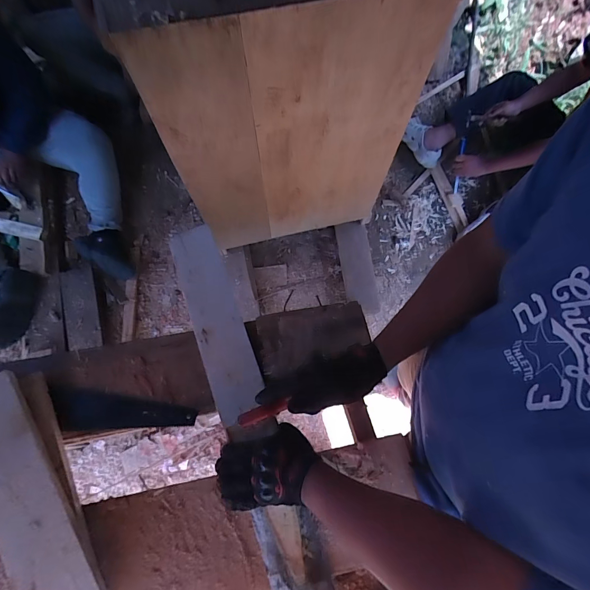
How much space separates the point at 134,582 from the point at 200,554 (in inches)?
3.81

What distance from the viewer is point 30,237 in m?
1.334

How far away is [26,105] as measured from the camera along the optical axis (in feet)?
4.223

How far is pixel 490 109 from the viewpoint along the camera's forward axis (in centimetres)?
126.9

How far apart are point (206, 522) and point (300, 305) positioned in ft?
2.874

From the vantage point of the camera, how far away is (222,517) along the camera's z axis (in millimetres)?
544

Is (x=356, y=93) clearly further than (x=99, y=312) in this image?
No

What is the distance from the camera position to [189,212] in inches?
58.54

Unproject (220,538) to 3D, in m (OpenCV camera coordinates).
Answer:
(-0.114, 0.377, 0.535)

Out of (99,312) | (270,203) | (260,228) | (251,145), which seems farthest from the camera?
(99,312)

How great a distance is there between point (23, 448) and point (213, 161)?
0.675 metres

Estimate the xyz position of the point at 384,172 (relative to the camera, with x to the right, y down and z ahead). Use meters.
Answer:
(0.280, -0.386, 1.033)

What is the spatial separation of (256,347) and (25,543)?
420 millimetres

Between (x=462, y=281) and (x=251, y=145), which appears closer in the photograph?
(x=462, y=281)

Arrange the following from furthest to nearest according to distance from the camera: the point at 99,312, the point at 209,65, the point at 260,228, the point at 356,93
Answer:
the point at 99,312 → the point at 260,228 → the point at 356,93 → the point at 209,65

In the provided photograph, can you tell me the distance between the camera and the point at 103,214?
55.62 inches

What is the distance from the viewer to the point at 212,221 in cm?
106.1

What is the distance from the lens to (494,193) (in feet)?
4.750

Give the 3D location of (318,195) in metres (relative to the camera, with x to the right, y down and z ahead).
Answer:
(0.076, -0.317, 1.050)

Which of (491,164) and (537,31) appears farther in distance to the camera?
(537,31)

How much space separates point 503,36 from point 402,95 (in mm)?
1469

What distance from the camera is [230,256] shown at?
1307mm

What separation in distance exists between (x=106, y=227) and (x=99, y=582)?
124.3cm
